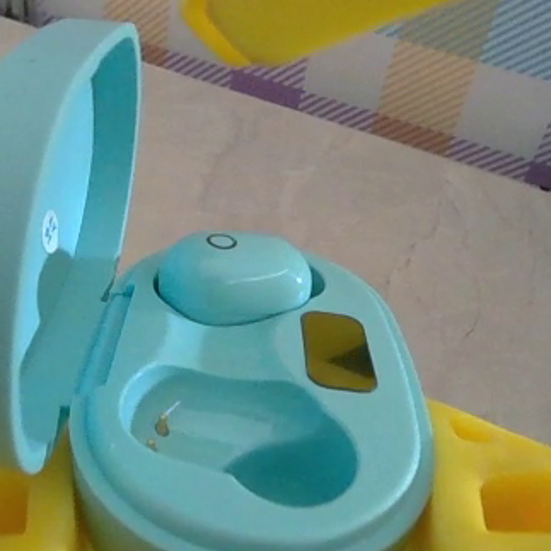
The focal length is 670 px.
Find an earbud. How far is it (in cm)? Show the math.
Position in the image: (226, 278)
Edges: (157, 278), (311, 278)
Span in pixels = 311 - 157 = 154 px
Actual span ~ 2.1 cm
Depth = focal length * actual span / span in pixels = 670 * 2.1 / 154 = 9.1 cm
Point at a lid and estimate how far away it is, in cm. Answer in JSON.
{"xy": [24, 232], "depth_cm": 5.2}
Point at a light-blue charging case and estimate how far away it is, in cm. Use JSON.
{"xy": [282, 487], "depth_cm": 7.2}
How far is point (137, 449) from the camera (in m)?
0.063
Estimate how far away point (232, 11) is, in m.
0.099
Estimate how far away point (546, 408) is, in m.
0.419
